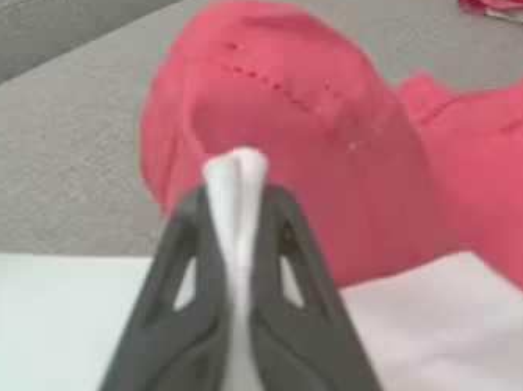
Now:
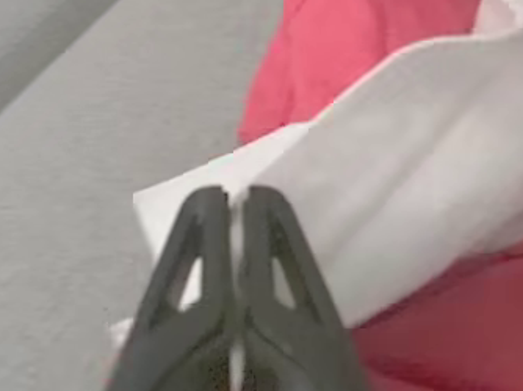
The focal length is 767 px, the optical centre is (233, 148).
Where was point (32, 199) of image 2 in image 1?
out of view
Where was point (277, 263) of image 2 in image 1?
on the gripper
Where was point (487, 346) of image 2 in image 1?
out of view
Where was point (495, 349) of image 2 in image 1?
out of view
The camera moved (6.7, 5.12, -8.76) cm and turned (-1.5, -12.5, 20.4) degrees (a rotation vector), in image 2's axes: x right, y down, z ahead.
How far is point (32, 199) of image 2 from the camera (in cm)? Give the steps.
In image 1: out of view, so can't triangulate
Estimated depth ≈ 31.6 cm
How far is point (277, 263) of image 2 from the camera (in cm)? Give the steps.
In image 1: it moves with the camera, so can't triangulate
Estimated depth ≈ 9.3 cm
